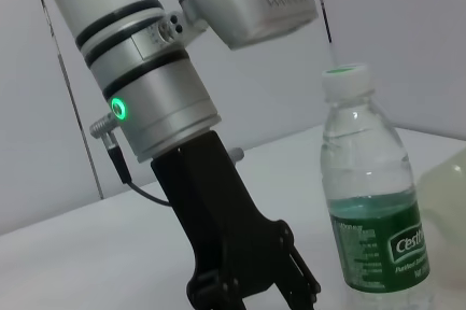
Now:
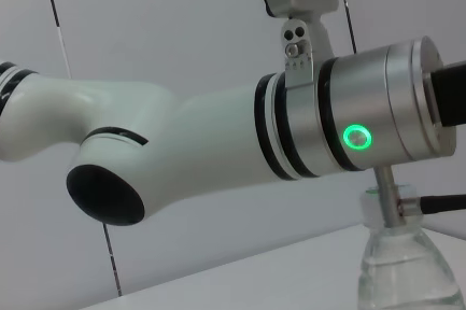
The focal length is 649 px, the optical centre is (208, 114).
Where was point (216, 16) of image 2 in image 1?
out of view
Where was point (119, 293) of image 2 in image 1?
[101, 197]
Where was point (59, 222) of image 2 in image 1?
[40, 134]
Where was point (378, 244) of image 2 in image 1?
[337, 117]
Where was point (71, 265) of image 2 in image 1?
[54, 173]
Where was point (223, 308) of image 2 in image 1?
hidden
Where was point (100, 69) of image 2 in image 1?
out of view
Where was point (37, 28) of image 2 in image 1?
out of view
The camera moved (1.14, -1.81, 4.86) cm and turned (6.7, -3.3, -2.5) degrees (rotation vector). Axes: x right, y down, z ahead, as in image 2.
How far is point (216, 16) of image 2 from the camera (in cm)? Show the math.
Same point in image 1: out of view, so can't triangulate
Depth ≈ 88.4 cm
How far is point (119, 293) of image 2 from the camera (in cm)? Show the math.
Same point in image 1: (101, 197)
Lens distortion: small
Without the rotation = (101, 197) rotated by (-6.7, 3.3, 2.5) degrees = (132, 271)
Shift in y = 271 - 293 = -22 px
Pixels from centre = 271 - 114 = 157 px
Depth = (focal length * move down - pixels from centre * move ahead) / shift = (649 * (-1.81) - 157 * 4.86) / (-22) = (-1174.69 - 763.02) / (-22) = -1937.71 / (-22) = 88.1 cm
